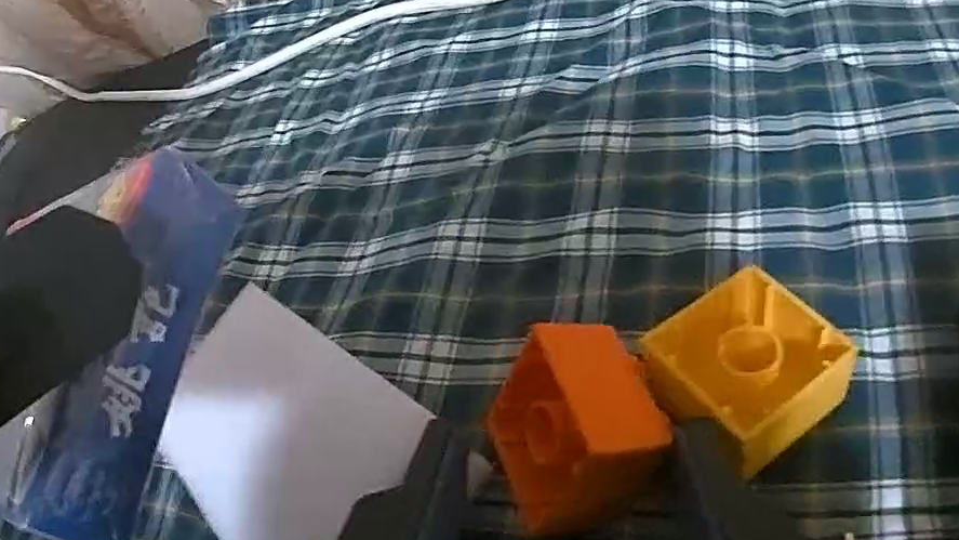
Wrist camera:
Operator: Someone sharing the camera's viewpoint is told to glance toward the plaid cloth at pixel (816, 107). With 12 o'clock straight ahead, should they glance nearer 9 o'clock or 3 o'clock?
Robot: 3 o'clock.
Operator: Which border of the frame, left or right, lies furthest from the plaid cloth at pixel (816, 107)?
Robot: Left.
